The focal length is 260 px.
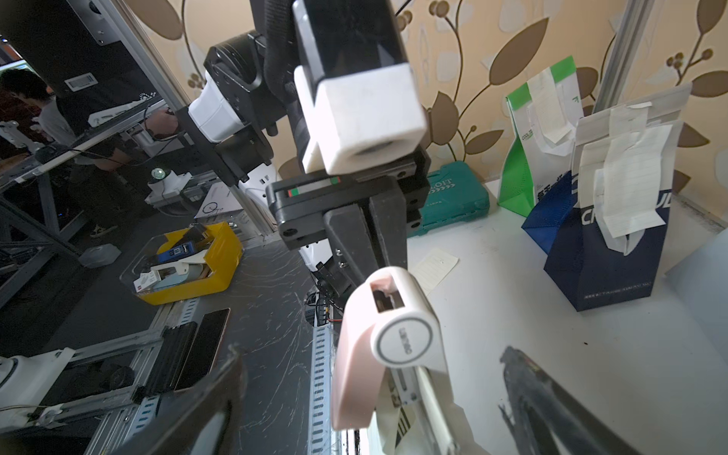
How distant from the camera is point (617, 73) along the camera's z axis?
0.606 meters

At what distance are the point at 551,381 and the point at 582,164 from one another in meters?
0.385

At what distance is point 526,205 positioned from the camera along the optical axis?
59.3 centimetres

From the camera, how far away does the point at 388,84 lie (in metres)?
0.079

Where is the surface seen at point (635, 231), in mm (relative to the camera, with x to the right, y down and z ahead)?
(389, 5, 356)

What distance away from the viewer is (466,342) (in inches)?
18.18

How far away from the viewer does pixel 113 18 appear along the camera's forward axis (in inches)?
18.87

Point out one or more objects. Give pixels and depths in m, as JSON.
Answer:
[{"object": "pink-and-white stapler", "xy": [388, 335], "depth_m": 0.091}]

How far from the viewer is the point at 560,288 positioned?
47.3 centimetres

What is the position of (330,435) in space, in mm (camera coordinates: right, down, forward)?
(-54, 317, 427)

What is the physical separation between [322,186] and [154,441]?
0.119 meters

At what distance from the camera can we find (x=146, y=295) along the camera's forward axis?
707mm

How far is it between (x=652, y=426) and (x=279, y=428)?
546mm

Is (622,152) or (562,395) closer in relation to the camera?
(562,395)

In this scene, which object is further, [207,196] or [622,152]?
[207,196]

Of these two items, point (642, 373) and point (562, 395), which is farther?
point (642, 373)

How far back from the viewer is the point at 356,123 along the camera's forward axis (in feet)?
0.243

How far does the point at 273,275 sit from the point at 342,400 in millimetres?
646
